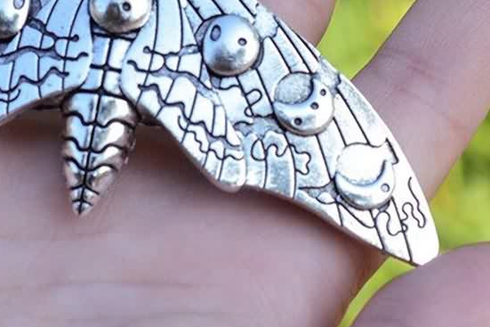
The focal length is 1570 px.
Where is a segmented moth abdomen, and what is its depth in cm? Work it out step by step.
Pixel: (95, 143)
Edge pixels: (82, 214), (104, 91)
Span in pixels = sqrt((104 - 82)**2 + (214 - 91)**2) = 125 px
True span ~ 1.5 cm
Distance from the camera = focal length * true span / span in pixels = 1570 * 1.5 / 125 = 18.8 cm
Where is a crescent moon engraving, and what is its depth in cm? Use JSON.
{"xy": [365, 175], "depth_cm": 19.6}
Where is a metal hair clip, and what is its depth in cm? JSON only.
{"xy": [113, 64], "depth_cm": 20.0}
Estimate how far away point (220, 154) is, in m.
0.19
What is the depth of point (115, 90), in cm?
19.8
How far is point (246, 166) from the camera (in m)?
0.19
